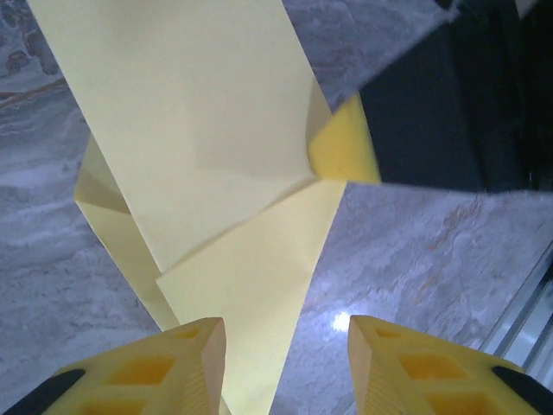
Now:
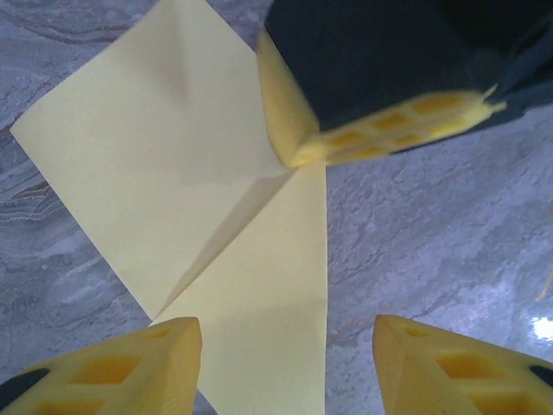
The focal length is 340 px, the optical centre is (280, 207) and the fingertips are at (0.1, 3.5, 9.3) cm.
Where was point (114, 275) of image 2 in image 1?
[84, 224]
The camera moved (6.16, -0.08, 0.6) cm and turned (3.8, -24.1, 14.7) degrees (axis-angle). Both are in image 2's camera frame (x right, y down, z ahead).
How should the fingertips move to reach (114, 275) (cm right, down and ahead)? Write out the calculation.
Match in image 1: (84, 224)
Lens distortion: small
Without the rotation = (84, 224) rotated by (-3.8, 24.1, -14.7) degrees = (255, 270)
Shift in x = 255 - 114 = 141 px
Pixels from centre = 255 - 280 = -25 px
Depth = (focal length × move right - pixels from centre × move ahead) / shift = (340 × 6.16 - (-25) × 0.6) / 141 = (2094.4 - (-15)) / 141 = 2109.4 / 141 = 15.0 cm
Right of the camera = (x - centre x) × depth / focal length = (114 - 280) × 15.0 / 340 = -7.3 cm
Down from the camera = (y - centre y) × depth / focal length = (275 - 207) × 15.0 / 340 = 3.0 cm
Offset = (right, down, depth) - fingertips = (-7.3, 3.0, 15.0) - (0.1, 3.5, 9.3) = (-7.4, -0.5, 5.7) cm
Between the fingers? no
